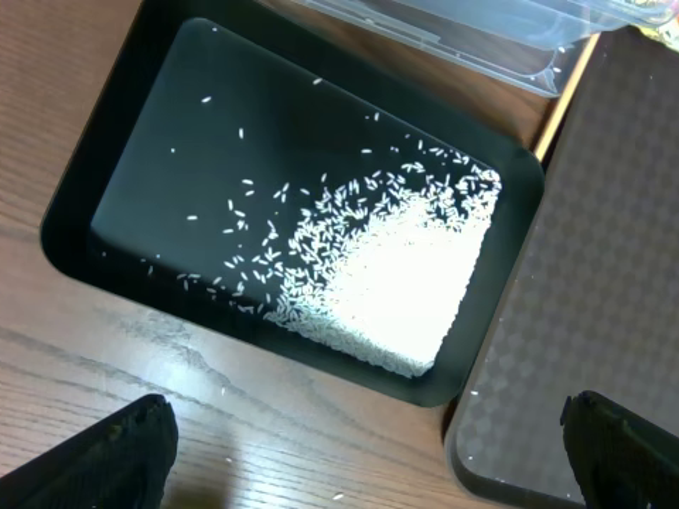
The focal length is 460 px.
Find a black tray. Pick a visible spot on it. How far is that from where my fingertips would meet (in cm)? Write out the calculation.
Where the fingertips would meet: pixel (362, 418), depth ≈ 9.5 cm
Black tray: pixel (245, 55), depth ≈ 30.3 cm
Ahead = object depth - fingertip depth = 30.3 - 9.5 = 20.8 cm
Right of the fingertips ≈ -8.0 cm
Down from the fingertips ≈ -16.6 cm
Straight-line distance = √(ahead² + right² + down²) = √(20.8² + (-8.0)² + (-16.6)²) = 27.8 cm
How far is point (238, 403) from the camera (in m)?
0.32
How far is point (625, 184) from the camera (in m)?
0.37
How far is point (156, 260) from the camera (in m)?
0.30
